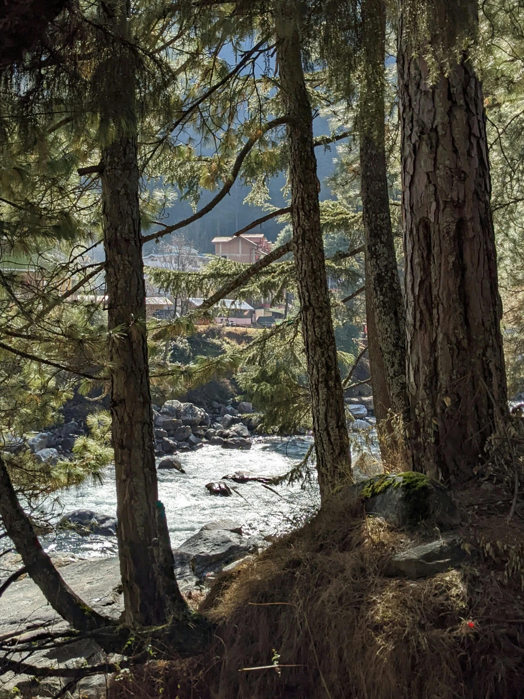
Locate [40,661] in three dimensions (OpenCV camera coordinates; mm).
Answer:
(-1707, 2388, 5574)

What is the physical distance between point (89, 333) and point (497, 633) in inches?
118

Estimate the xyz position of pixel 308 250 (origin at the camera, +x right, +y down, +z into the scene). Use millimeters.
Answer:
(449, -965, 6706)

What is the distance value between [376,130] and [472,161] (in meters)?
1.15

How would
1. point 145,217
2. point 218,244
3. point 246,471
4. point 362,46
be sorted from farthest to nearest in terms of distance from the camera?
point 218,244
point 246,471
point 145,217
point 362,46

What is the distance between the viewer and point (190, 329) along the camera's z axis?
7005 mm

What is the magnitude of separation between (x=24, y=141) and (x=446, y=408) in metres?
2.97

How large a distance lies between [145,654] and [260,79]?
13.1 ft

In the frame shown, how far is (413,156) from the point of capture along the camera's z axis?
181 inches

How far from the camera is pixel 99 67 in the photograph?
3346 mm

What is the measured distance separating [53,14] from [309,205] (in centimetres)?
462

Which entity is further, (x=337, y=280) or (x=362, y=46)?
(x=337, y=280)

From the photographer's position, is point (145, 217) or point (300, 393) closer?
point (145, 217)

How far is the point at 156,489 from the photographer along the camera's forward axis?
4.70 meters

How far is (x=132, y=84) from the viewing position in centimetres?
343

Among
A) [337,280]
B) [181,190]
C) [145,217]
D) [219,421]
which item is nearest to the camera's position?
[145,217]

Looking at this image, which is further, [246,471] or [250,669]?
[246,471]

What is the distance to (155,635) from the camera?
13.0ft

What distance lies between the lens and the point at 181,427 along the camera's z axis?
22129 mm

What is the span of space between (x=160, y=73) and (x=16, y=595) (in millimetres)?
6871

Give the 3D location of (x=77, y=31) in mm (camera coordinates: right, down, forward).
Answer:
(-880, -1517, 3226)

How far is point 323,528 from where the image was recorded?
4.33m

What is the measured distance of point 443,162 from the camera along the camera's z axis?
4.48 metres
